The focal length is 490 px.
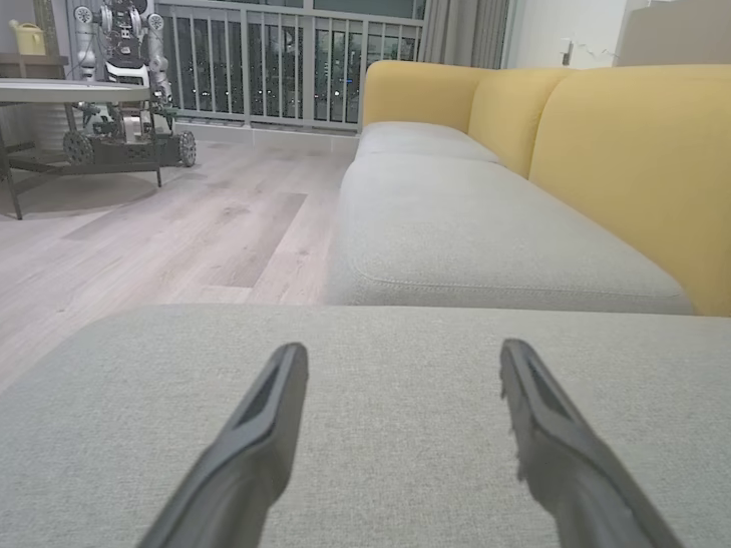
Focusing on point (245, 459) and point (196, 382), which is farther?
point (196, 382)

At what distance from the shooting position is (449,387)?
37.2 centimetres

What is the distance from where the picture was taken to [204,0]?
3.61 m

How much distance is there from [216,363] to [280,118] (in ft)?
12.26

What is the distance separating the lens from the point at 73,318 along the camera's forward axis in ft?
4.07

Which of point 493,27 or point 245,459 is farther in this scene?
point 493,27

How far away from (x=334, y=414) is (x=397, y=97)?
257.4 centimetres

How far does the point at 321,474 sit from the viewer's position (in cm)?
29.2

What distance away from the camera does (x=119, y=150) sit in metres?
2.63

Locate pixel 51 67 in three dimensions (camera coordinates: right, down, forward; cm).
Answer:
(-170.4, -112.5, 269.7)

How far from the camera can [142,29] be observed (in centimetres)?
263.1

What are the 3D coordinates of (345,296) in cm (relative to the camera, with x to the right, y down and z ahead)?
(-2.9, 3.2, 72.3)

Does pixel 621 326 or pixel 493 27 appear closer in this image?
pixel 621 326

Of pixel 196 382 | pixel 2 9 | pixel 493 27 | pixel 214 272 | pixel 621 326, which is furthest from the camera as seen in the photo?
pixel 493 27

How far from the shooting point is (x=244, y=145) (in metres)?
3.65

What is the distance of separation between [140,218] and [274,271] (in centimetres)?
77.9

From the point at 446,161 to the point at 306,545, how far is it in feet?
4.24

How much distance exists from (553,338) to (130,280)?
1318mm

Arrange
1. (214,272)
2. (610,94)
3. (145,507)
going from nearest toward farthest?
(145,507) < (610,94) < (214,272)

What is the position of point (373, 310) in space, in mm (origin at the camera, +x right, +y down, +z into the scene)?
(9, 39, 540)

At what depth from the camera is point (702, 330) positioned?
1.612 ft

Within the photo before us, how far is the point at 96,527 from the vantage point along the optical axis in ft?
0.86

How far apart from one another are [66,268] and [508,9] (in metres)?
3.13
